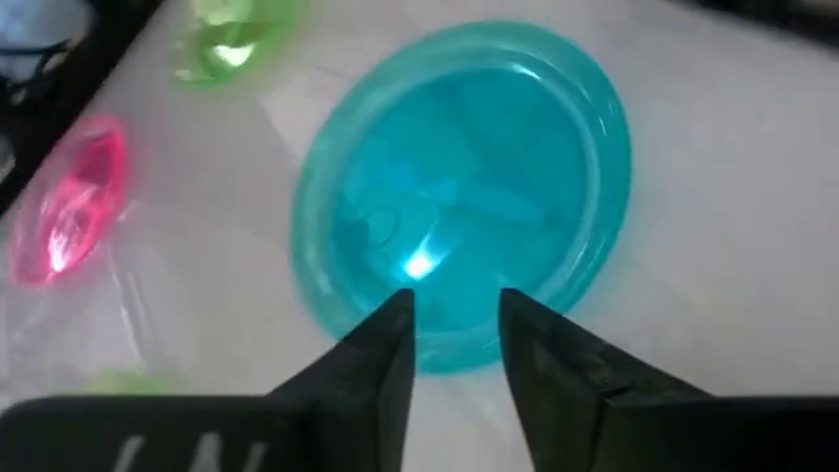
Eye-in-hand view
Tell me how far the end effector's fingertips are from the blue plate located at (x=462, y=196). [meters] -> 0.089 meters
